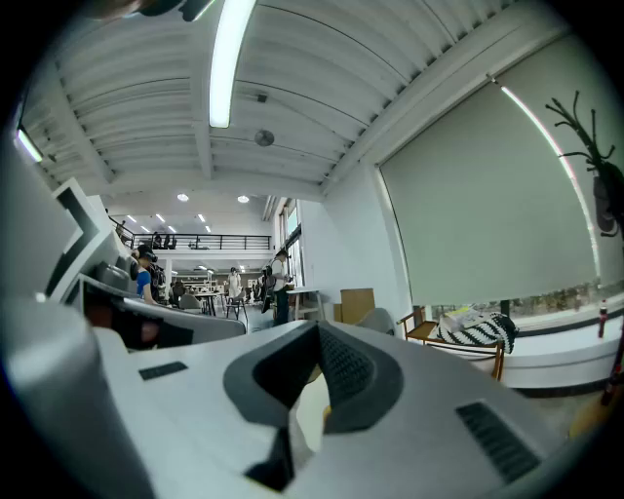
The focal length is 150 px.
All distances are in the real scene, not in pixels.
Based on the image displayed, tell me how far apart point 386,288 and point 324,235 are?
5.069 feet

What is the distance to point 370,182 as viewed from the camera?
64.71 inches

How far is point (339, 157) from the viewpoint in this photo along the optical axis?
197.4 cm

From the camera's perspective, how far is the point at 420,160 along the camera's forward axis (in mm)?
1201

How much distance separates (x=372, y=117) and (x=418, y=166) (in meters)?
0.809

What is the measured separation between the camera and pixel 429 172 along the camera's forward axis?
113.8cm

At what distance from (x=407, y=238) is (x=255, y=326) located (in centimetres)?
331.5

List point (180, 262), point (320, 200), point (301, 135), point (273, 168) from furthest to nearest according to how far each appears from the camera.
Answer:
point (180, 262), point (320, 200), point (273, 168), point (301, 135)

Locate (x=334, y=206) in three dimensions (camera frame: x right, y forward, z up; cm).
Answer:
(33.7, 236.8, 70.4)

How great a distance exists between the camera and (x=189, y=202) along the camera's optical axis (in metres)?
5.118

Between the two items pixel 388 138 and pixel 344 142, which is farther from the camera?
pixel 344 142

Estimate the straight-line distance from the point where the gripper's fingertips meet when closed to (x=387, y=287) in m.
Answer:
1.578

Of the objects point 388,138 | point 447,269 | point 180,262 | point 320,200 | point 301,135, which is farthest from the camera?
point 180,262

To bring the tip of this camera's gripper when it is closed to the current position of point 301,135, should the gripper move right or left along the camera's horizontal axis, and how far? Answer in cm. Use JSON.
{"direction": "left", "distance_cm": 15.2}

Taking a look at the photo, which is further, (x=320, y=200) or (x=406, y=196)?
(x=320, y=200)

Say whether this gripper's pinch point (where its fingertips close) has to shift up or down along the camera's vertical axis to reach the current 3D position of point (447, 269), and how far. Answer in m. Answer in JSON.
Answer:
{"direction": "down", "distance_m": 0.136}

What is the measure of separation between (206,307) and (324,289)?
3.106 metres

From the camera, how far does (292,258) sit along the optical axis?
17.803 feet

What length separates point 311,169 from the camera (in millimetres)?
2179

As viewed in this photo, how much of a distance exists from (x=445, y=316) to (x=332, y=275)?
1776mm

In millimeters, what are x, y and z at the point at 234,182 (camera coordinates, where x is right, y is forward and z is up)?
(-1216, 1951, 997)

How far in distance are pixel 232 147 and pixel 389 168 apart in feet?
6.622

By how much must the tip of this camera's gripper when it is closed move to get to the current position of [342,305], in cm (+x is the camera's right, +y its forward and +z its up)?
(42.2, 195.5, -79.4)

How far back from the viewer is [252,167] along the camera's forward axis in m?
1.950

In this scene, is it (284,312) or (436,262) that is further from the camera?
(284,312)

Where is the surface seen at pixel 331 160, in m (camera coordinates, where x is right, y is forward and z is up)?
(0.247, 2.010, 1.333)

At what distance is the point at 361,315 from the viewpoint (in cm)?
172.8
